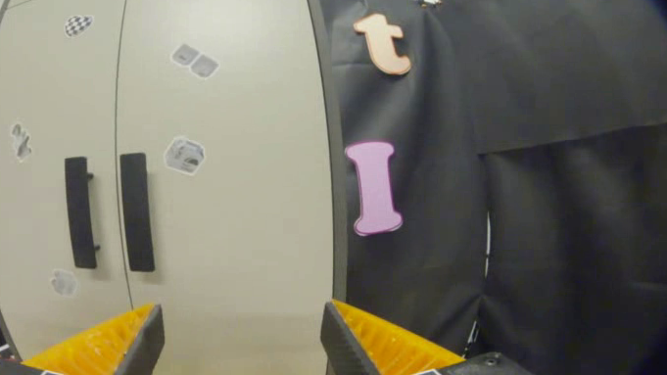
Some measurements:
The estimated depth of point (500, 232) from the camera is 1054 mm.
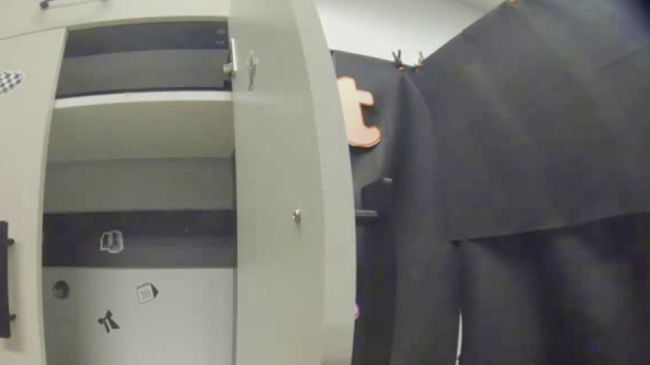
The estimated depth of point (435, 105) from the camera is 1285 mm.
